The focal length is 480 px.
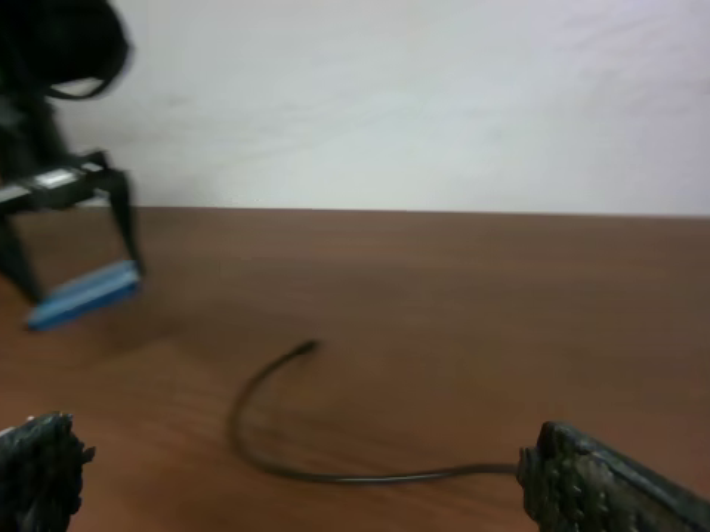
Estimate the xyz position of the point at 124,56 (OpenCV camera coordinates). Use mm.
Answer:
(-185, -169, 368)

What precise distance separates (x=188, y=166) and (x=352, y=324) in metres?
0.451

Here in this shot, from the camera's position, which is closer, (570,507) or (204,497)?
(570,507)

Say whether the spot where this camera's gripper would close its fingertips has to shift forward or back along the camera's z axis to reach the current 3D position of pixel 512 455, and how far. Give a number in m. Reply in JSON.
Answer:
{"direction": "forward", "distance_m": 0.205}

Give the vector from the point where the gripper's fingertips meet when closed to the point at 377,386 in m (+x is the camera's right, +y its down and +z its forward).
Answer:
(0.026, 0.056, 0.268)

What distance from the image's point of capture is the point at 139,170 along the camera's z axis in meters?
0.781

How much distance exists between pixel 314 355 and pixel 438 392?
0.353ft

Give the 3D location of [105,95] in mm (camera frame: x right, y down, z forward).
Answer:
(-398, -274, 728)

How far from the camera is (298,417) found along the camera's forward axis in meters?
0.342

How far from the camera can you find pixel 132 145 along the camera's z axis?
75.9 centimetres

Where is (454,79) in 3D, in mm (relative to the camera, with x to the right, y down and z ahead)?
(110, -208, 545)

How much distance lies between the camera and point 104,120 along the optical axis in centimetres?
75.5

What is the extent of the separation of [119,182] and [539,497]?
0.335m

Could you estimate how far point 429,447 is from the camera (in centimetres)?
31.1

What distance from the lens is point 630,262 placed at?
0.479m

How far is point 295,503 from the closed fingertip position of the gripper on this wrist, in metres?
0.218

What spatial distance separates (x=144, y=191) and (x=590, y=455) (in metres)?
0.841

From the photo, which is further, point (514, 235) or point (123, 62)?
point (514, 235)

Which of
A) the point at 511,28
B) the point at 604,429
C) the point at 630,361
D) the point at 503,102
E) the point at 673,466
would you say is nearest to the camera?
the point at 673,466

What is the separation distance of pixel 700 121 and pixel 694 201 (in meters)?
0.084

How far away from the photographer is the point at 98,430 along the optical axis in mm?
348

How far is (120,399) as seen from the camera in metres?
0.376

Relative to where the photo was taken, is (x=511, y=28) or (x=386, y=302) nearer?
(x=386, y=302)

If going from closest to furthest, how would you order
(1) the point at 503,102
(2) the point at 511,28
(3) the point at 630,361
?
(3) the point at 630,361 → (2) the point at 511,28 → (1) the point at 503,102

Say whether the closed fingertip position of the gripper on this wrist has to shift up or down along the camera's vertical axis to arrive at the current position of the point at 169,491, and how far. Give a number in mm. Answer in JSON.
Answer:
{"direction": "down", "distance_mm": 110}

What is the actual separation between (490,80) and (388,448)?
40.8 centimetres

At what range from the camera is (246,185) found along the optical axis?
71.8 cm
